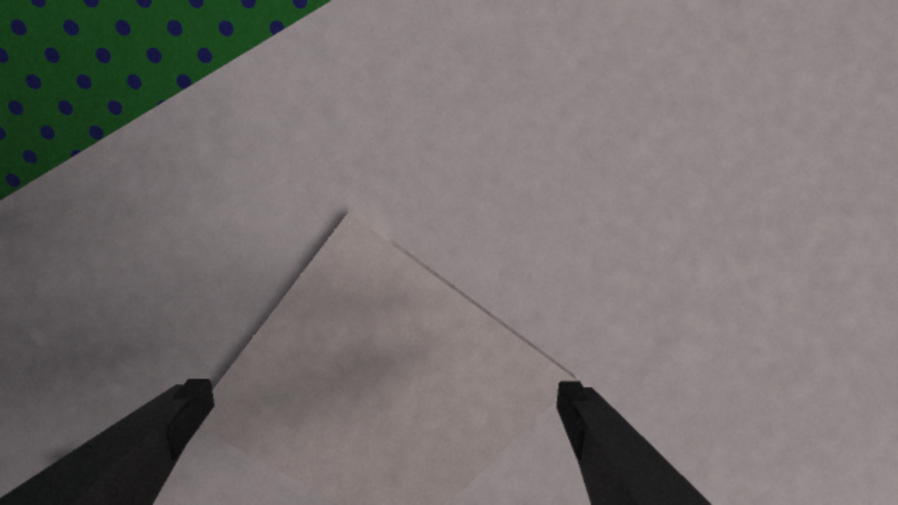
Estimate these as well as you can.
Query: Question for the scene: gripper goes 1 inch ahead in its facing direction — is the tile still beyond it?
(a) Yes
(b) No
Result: a
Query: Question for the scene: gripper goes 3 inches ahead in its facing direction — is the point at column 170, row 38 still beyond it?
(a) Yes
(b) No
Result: b
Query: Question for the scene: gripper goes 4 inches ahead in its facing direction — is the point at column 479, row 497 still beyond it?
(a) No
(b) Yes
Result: a
